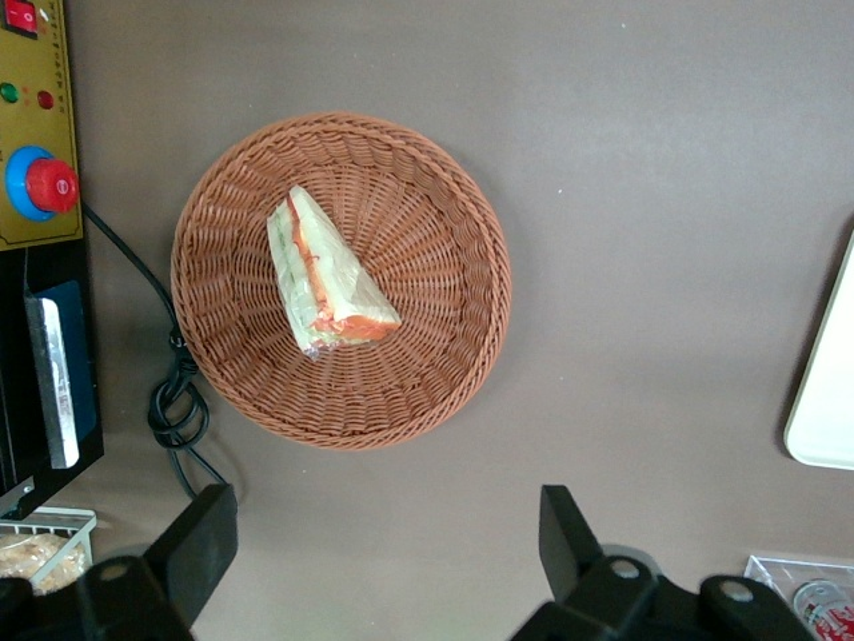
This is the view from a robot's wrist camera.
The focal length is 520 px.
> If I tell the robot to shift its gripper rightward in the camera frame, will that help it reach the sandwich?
No
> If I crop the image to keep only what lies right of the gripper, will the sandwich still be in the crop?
No
